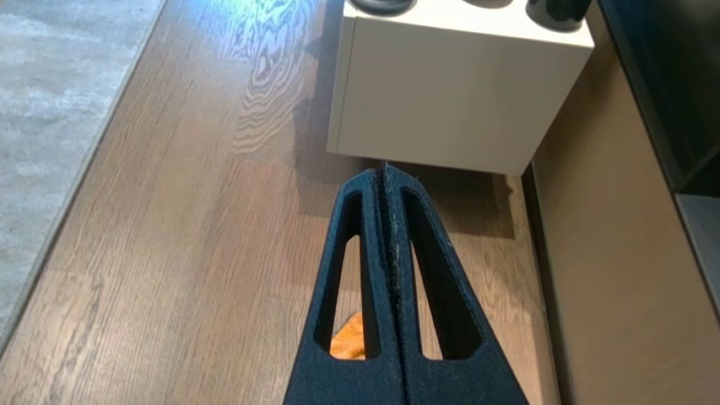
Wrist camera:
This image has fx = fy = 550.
The point at (556,354) or the point at (92,72): which one is nearer the camera?
the point at (556,354)
what is distance of the point at (88,213) to the camera
(Unit: cm) Round it.
approx. 100 cm
I'd like the distance from the camera to the point at (695,79). (Unit: cm) Round it.
approx. 71 cm
